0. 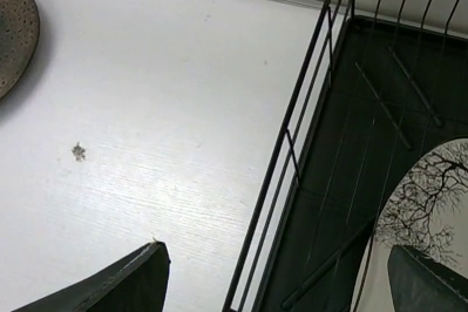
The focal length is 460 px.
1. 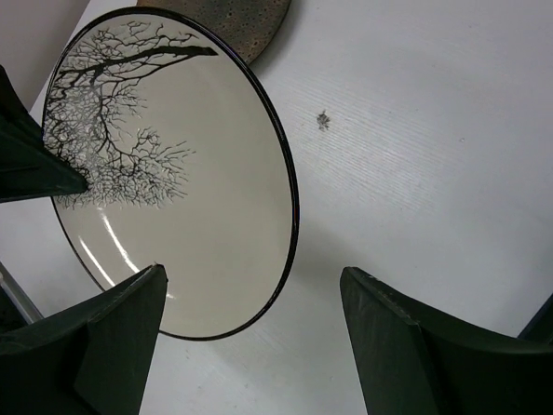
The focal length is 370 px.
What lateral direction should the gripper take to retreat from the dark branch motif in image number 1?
right

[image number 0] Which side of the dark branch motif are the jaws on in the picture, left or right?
left

